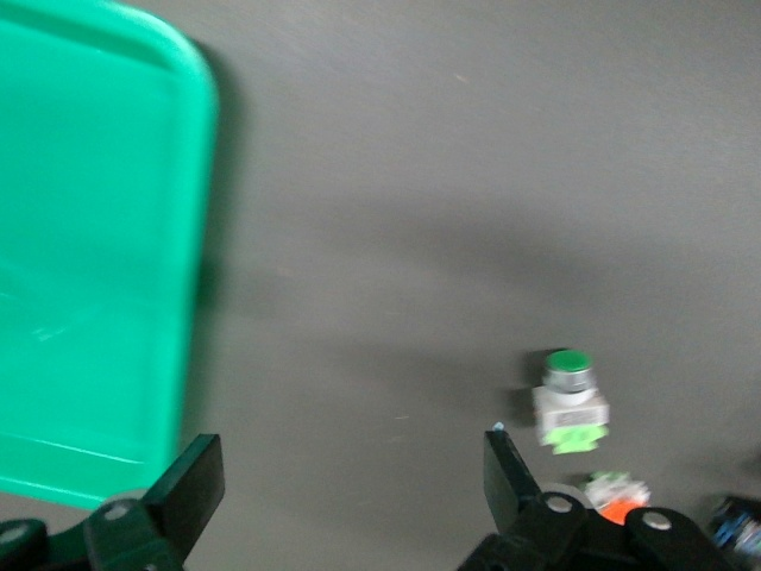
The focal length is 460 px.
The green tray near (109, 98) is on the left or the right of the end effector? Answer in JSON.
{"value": "left"}

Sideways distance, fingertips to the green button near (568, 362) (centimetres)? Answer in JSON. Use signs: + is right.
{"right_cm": 12.9}

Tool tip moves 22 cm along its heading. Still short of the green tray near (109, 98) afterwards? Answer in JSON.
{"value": false}

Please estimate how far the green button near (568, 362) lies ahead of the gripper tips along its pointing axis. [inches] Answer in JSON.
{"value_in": 5.2}

